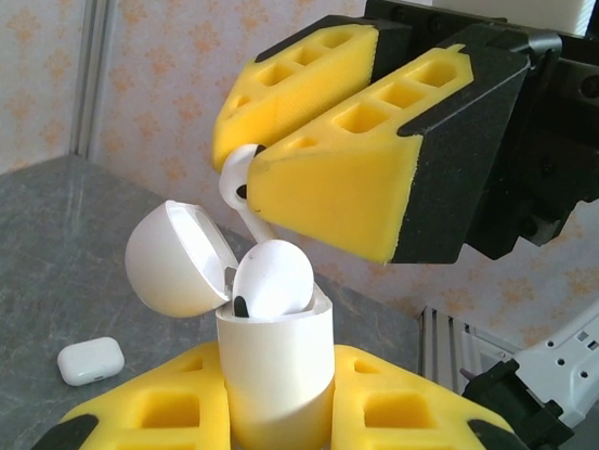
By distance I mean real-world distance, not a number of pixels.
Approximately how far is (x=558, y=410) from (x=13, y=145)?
2.689 feet

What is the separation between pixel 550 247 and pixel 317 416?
0.712 metres

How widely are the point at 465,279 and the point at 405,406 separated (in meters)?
0.707

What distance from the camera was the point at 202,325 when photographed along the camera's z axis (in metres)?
0.534

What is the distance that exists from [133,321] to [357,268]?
0.408 meters

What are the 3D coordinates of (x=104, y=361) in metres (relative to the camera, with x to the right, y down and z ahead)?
(-0.195, 0.136, 0.417)

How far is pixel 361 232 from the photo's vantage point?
4.08 inches

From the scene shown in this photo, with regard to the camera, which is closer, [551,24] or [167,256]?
[167,256]

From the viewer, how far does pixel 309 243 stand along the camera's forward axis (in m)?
0.778

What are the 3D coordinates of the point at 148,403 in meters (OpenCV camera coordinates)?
(-0.024, 0.029, 0.068)

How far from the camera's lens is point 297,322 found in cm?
6.8

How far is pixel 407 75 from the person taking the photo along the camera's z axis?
0.108 m

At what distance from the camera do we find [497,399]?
40.7 centimetres

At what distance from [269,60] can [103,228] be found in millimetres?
577

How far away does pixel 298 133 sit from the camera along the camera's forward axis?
10.1 cm

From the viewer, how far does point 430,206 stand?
106 millimetres

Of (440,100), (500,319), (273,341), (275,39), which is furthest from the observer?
(500,319)

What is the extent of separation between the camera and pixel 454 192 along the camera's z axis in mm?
109

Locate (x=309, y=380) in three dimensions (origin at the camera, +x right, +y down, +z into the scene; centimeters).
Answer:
(0.2, 2.5, 7.0)

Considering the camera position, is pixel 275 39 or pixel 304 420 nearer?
pixel 304 420

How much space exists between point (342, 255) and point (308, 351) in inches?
27.70

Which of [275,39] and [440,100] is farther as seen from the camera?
[275,39]

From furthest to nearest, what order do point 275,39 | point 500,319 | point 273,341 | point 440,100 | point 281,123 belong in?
point 500,319 → point 275,39 → point 281,123 → point 440,100 → point 273,341
